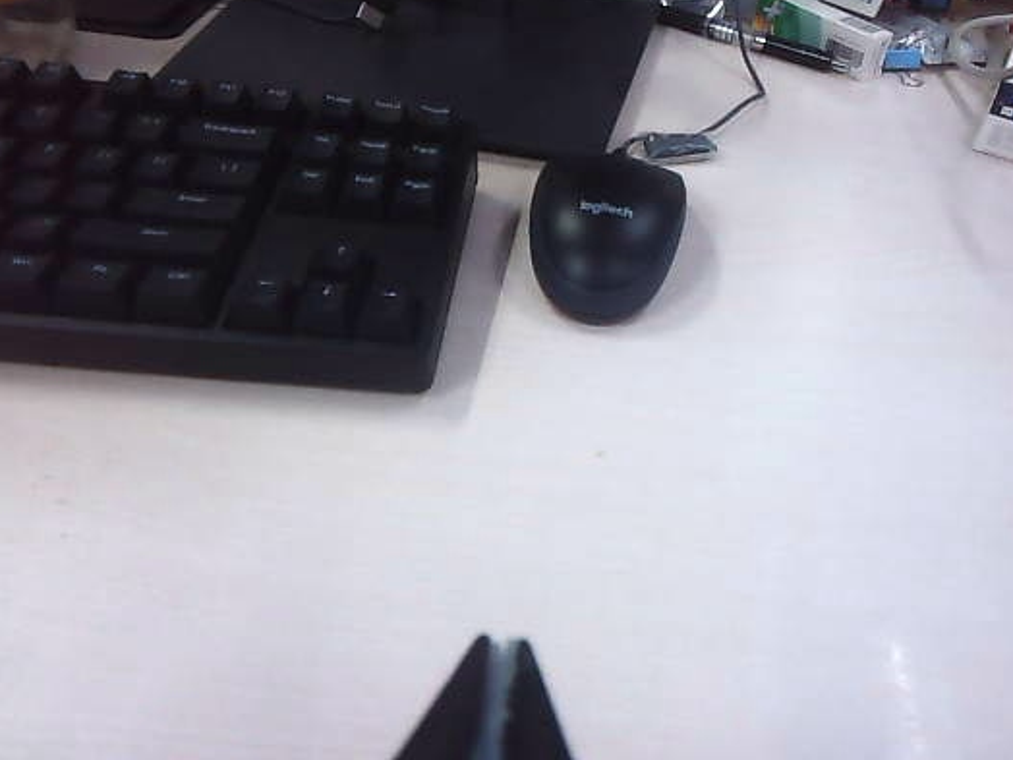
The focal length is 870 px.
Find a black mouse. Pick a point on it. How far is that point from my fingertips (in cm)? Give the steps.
Where the fingertips would meet: pixel (500, 650), depth: about 9.5 cm
Black mouse: pixel (607, 233), depth: about 32.4 cm
Ahead = object depth - fingertip depth = 32.4 - 9.5 = 22.9 cm
Right of the fingertips: about 1.7 cm
Down from the fingertips: about -6.2 cm
Distance = sqrt(ahead^2 + right^2 + down^2) = sqrt(22.9^2 + 1.7^2 + (-6.2)^2) = 23.8 cm
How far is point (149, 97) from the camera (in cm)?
34.1
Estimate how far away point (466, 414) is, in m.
0.286
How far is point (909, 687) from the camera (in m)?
0.227
